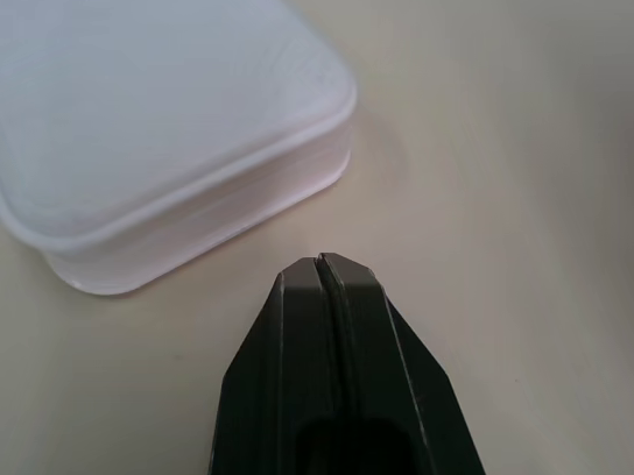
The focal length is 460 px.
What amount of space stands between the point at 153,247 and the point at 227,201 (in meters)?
0.020

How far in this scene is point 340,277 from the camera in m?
0.076

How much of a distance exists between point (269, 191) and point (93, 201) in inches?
1.60

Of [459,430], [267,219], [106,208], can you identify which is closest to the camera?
[459,430]

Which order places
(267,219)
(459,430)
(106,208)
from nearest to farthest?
(459,430), (106,208), (267,219)

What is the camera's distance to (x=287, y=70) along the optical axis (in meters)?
0.110

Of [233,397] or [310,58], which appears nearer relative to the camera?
[233,397]

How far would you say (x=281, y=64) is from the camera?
0.111m

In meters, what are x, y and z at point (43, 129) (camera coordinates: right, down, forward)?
(-0.059, -0.023, 0.095)

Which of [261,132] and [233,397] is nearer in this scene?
[233,397]

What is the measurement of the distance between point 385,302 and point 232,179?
0.150 feet

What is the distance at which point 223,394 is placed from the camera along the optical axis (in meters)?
0.060

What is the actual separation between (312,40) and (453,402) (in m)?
0.094

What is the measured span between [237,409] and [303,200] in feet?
0.255

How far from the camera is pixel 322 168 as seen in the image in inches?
4.69

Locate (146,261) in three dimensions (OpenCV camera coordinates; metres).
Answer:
(-0.039, 0.005, 0.103)

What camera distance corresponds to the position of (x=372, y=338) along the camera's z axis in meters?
0.064

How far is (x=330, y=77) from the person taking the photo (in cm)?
11.1

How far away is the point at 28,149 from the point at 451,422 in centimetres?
9.4

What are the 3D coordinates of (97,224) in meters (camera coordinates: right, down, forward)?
(-0.043, -0.003, 0.087)

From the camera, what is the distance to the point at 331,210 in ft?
0.417

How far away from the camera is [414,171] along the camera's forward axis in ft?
0.442
